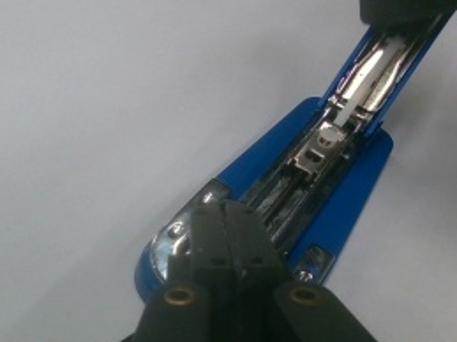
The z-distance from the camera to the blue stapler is fourteen centimetres.
